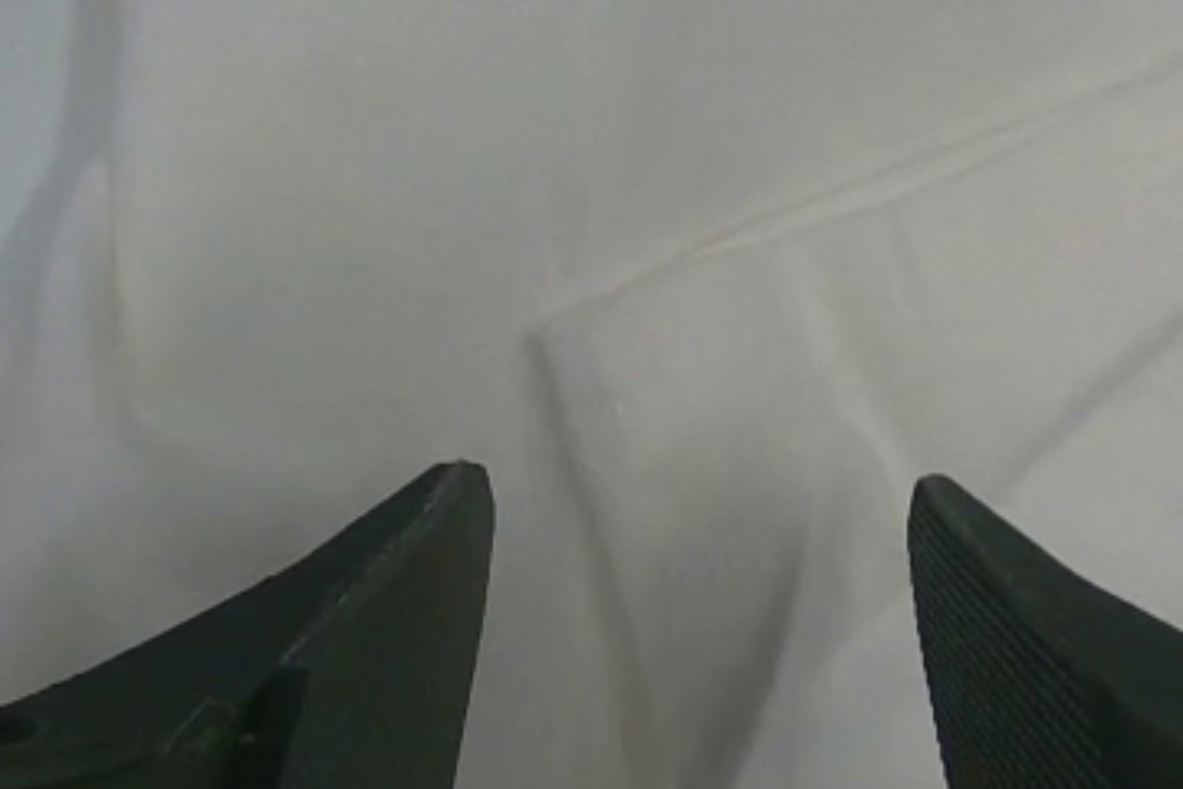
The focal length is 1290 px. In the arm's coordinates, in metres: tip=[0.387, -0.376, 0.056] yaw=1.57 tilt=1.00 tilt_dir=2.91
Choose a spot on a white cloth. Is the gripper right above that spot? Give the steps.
White cloth: pixel (826, 21)
Spot straight below the gripper: (609, 490)
Error right in the picture ~ 0.033 m
Error up in the picture ~ 0.071 m
Picture right, in the arm's axes = (cos(yaw), sin(yaw)) = (cos(1.57), sin(1.57)) = (0.001, 1.000)
Picture up, in the arm's axes = (-sin(yaw), cos(yaw)) = (-1.000, 0.001)
Move = error right * picture right + error up * picture up = 0.033 * (0.001, 1.000) + 0.071 * (-1.000, 0.001) = (-0.071, 0.033) m
Target = tip + move = (0.387, -0.376) + (-0.071, 0.033) = (0.316, -0.343) m
Distance to move = sqrt((-0.071)**2 + 0.033**2) = 0.078 m
Lined up (within 0.02 m)? 0.078 >= 0.02, so no
